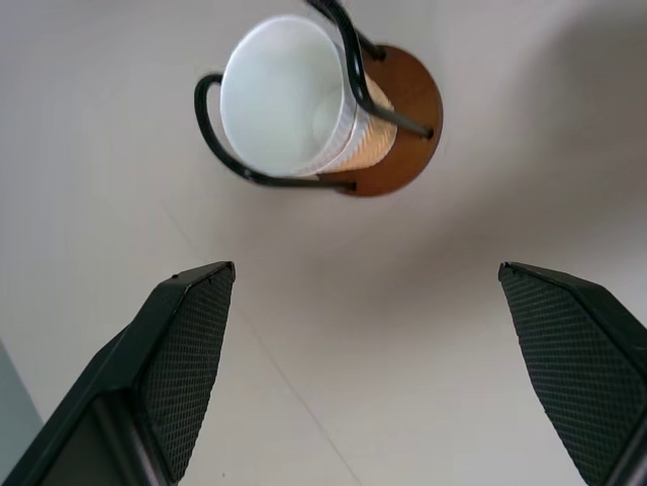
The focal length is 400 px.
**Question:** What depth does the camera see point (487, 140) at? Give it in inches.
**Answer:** 9.6 inches

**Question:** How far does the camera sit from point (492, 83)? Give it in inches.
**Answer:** 9.4 inches

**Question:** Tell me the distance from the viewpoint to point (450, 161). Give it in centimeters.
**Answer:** 25.6 centimeters

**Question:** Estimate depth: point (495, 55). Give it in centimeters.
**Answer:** 23.5 centimeters

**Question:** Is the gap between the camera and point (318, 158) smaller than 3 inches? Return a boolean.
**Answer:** false

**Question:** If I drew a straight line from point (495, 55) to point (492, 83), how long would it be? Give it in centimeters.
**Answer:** 1.6 centimeters

